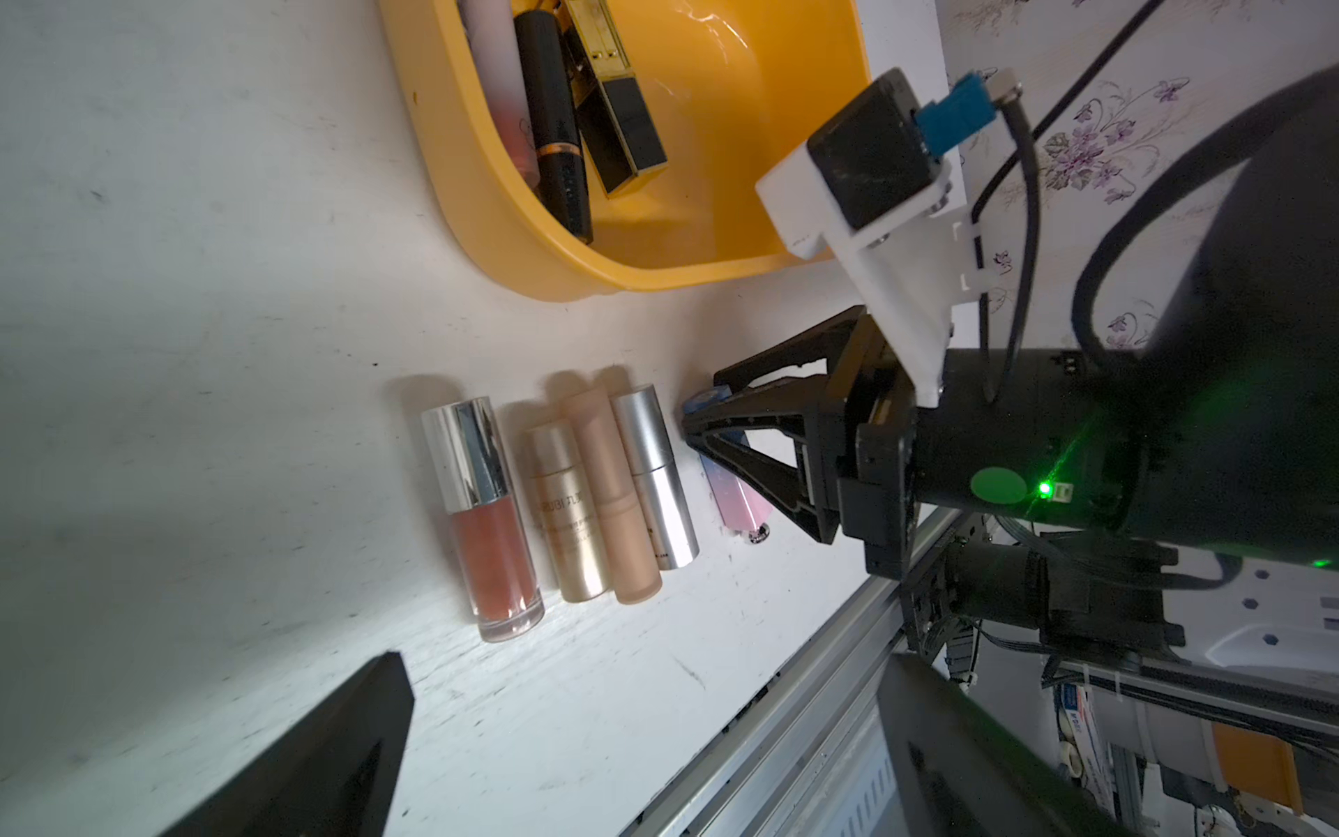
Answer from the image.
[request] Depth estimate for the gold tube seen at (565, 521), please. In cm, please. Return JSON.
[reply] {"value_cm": 17.6}
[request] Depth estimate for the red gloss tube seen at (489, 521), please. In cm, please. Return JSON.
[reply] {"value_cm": 15.4}
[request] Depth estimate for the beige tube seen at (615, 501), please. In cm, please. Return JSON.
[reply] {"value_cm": 18.8}
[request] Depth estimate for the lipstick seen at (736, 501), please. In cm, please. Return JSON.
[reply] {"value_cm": 23.3}
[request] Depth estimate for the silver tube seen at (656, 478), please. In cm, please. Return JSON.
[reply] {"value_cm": 20.0}
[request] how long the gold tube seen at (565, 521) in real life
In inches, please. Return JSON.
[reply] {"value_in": 2.5}
